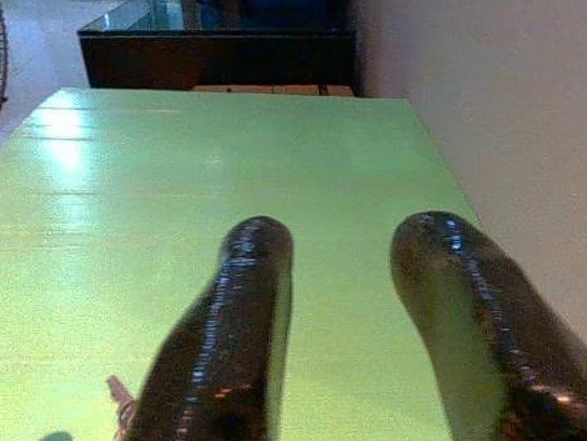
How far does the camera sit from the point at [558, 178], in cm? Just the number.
30.2
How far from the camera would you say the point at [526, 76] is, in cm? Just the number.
34.0
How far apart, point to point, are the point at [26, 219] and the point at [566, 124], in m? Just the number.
0.400
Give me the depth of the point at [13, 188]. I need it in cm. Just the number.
45.9
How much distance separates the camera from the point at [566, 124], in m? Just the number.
0.293
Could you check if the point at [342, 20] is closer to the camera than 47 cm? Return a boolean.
false
